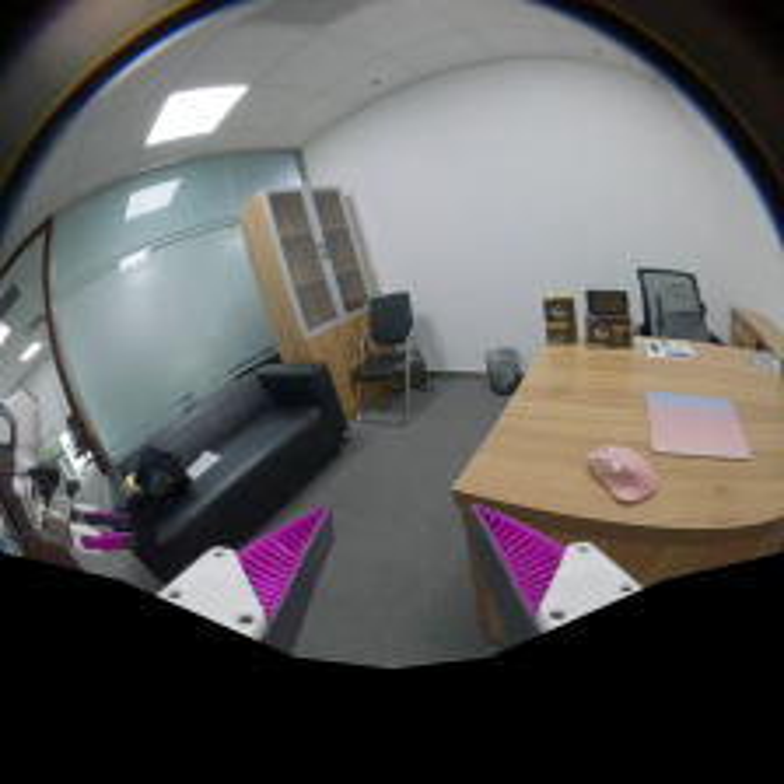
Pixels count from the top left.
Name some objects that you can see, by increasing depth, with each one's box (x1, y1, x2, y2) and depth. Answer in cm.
- pink computer mouse: [588, 444, 658, 504], 30.3 cm
- brown box: [588, 290, 630, 315], 68.4 cm
- brown box: [584, 315, 634, 350], 70.4 cm
- brown box: [542, 294, 578, 346], 77.0 cm
- black bag: [130, 448, 189, 514], 109.0 cm
- white paper: [186, 452, 220, 480], 149.7 cm
- black leather sofa: [108, 364, 350, 581], 162.7 cm
- wooden cabinet: [238, 189, 368, 416], 194.5 cm
- gray trash can: [486, 346, 522, 396], 197.0 cm
- black bag: [388, 346, 434, 392], 250.3 cm
- black chair: [350, 290, 430, 424], 257.6 cm

